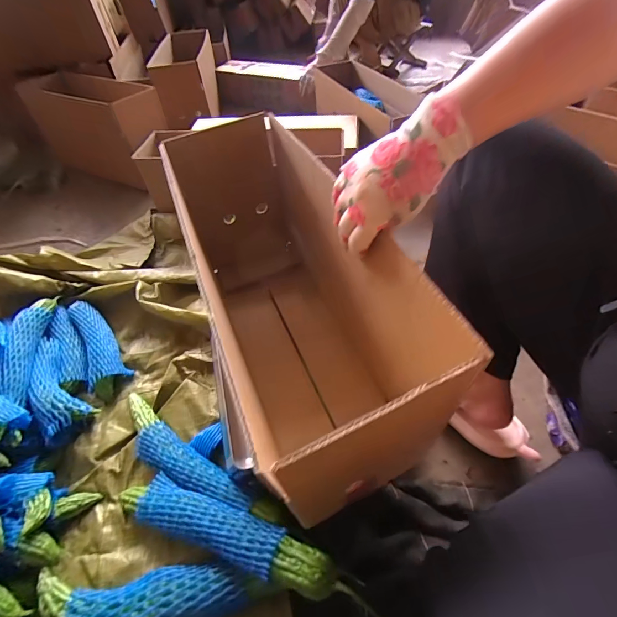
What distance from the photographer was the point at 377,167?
31.3 centimetres

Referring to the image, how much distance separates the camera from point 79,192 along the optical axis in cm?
108.7

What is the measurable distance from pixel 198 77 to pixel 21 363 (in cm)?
107.8

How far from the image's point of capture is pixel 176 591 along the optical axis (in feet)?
1.42

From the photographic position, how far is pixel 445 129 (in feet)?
0.94

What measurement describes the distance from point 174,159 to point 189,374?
1.279 feet

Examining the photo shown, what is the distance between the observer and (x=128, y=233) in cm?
95.1

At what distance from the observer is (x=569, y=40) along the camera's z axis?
0.26m

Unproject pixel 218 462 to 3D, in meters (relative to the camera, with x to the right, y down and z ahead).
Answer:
(-0.148, 0.254, 0.562)

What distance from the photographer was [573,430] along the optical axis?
0.52m

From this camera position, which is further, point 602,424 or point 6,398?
point 6,398

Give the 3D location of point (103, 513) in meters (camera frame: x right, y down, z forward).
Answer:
(-0.326, 0.325, 0.540)

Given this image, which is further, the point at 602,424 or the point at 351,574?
the point at 351,574

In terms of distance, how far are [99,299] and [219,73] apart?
1.12 metres

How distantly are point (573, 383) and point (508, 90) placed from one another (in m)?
0.48

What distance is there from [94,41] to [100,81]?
199mm

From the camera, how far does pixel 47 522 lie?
509 mm

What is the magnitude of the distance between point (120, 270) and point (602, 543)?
0.89 metres

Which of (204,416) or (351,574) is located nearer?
(351,574)

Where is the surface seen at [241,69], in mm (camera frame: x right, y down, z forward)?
(-279, -992, 1410)

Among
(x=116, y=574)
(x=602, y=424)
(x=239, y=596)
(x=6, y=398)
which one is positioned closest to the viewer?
(x=602, y=424)

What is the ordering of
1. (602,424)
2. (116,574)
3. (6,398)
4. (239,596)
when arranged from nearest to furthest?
(602,424)
(239,596)
(116,574)
(6,398)

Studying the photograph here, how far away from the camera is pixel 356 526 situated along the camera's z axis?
0.49 metres
